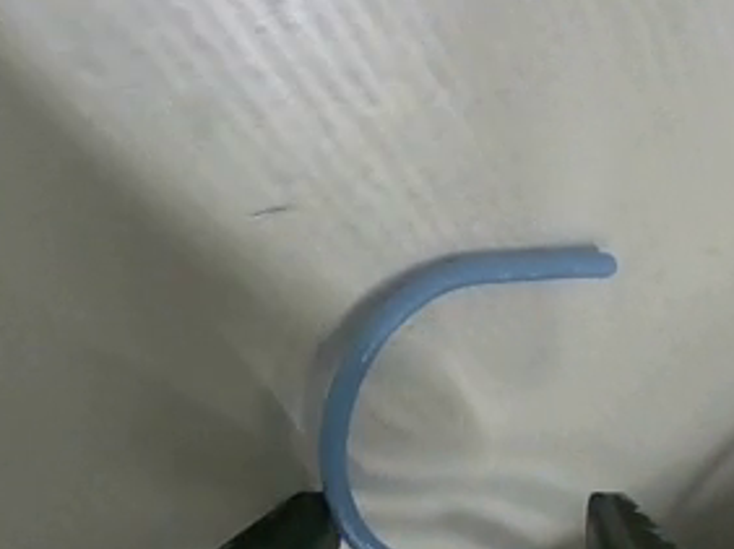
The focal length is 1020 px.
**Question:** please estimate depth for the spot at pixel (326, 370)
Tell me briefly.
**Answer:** Looking through the camera, the spot at pixel (326, 370) is about 14.1 cm away.

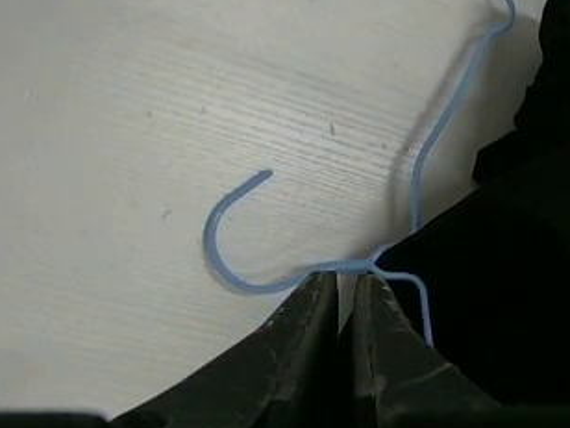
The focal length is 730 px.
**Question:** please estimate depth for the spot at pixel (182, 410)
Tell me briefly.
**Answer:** Looking through the camera, the spot at pixel (182, 410) is about 8.0 cm away.

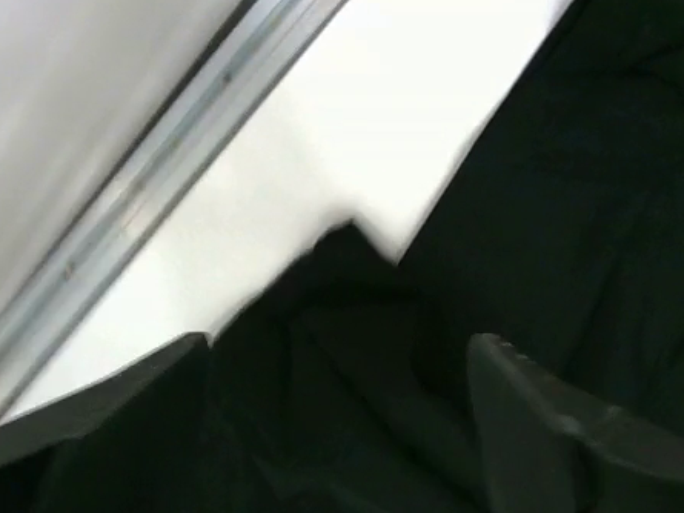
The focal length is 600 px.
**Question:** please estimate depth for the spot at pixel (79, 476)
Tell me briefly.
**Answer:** Looking through the camera, the spot at pixel (79, 476) is about 7.9 cm away.

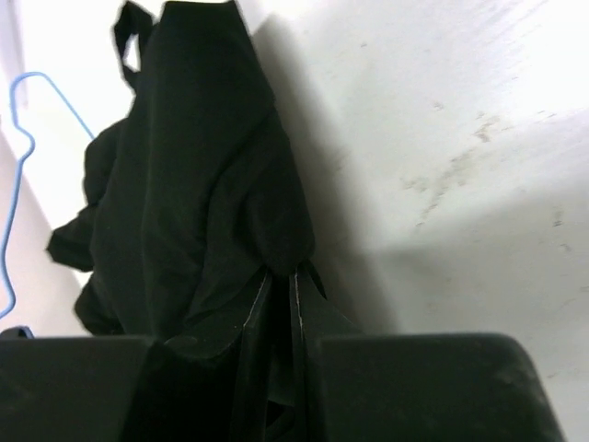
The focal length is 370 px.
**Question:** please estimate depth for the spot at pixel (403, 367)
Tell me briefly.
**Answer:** Looking through the camera, the spot at pixel (403, 367) is about 3.2 cm away.

